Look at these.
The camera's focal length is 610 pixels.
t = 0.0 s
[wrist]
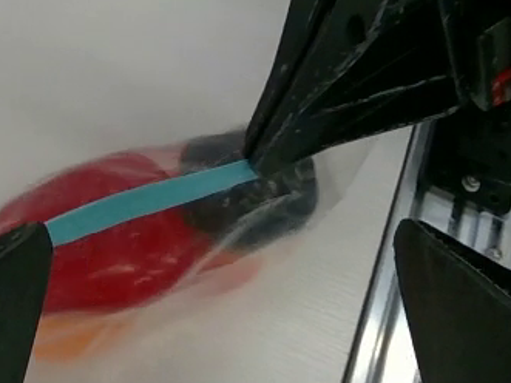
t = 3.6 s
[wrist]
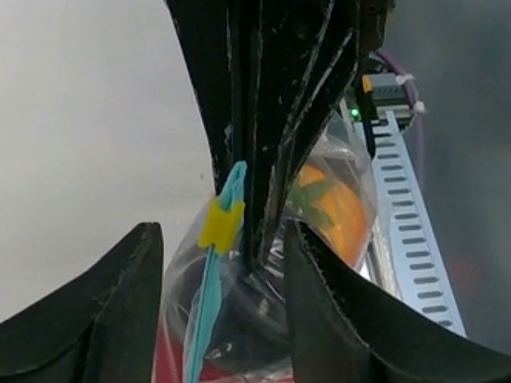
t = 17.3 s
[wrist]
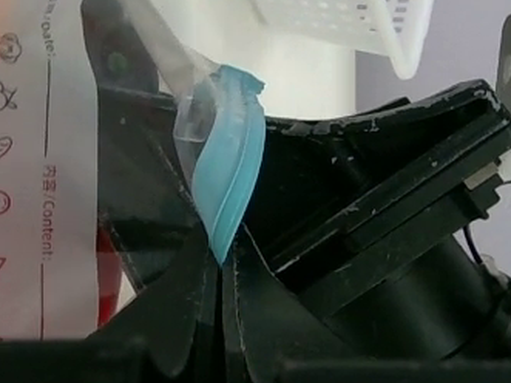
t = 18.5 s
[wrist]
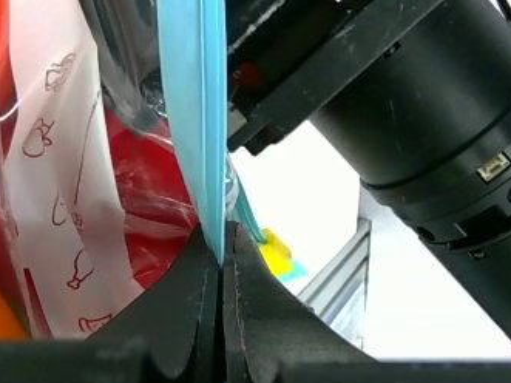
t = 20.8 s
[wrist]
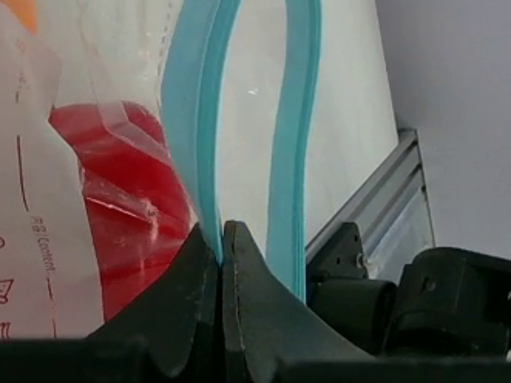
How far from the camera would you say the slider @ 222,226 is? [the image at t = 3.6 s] 0.172 m
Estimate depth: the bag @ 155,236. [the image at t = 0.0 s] 0.256 m
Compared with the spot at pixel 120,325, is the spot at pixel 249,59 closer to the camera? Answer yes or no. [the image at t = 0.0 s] No
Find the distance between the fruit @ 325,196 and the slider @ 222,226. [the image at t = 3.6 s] 0.080 m
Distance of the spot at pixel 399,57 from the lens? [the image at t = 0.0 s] 0.202 m
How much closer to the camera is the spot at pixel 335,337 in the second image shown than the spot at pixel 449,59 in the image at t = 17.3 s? 0.528 m
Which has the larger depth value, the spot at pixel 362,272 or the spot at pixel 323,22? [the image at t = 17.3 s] The spot at pixel 323,22
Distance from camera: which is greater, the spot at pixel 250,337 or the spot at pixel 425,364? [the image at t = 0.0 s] The spot at pixel 250,337
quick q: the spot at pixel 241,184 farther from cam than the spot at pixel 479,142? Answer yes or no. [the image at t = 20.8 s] No
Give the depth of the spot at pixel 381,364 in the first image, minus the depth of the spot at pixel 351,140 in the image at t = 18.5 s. 0.227 m
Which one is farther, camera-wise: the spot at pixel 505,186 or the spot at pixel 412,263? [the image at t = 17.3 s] The spot at pixel 505,186
